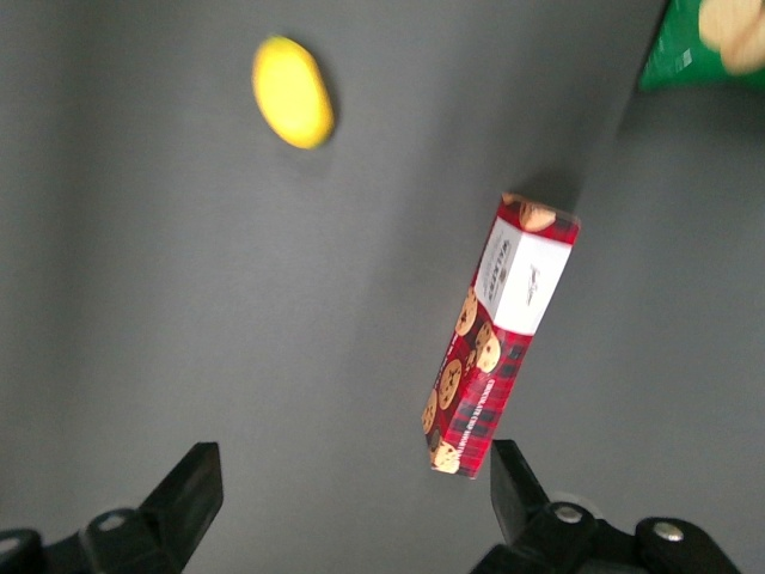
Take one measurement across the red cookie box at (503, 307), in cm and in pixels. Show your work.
Physical size ≈ 23.0 cm
Endpoints: (440, 472), (544, 204)
Size in the image = √((544 - 440)² + (472 - 204)²) = 287 px
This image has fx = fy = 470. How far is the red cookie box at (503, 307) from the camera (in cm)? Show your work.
Distance from the camera = focal length · physical size / size in the image = 470 · 23.0 / 287 = 37.7 cm
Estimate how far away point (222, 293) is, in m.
0.47
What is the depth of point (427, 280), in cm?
45.3
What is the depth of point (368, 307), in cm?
46.4
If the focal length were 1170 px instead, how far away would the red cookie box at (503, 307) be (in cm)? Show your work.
Distance from the camera = focal length · physical size / size in the image = 1170 · 23.0 / 287 = 93.8 cm
